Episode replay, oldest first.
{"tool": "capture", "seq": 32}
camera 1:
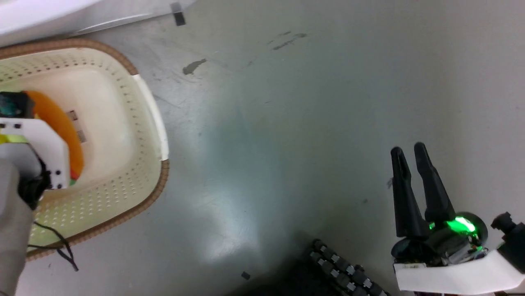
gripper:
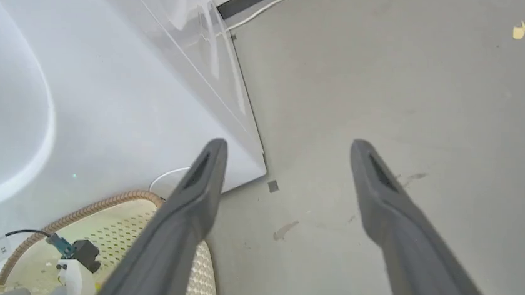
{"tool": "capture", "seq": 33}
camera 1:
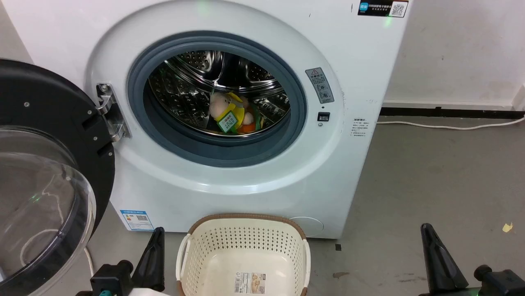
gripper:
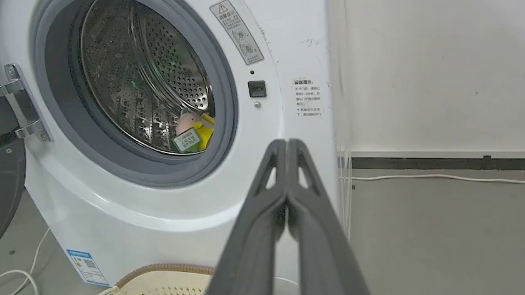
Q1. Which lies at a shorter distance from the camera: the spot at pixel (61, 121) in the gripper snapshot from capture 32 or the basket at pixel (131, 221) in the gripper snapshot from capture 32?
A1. spot at pixel (61, 121) in the gripper snapshot from capture 32

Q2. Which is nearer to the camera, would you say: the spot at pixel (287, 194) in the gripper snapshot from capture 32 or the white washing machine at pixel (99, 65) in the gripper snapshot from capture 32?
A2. white washing machine at pixel (99, 65) in the gripper snapshot from capture 32

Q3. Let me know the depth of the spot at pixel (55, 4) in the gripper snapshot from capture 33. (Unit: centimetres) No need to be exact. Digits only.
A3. 41

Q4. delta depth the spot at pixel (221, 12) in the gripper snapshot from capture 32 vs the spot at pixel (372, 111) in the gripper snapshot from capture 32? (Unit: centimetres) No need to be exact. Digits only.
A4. 31

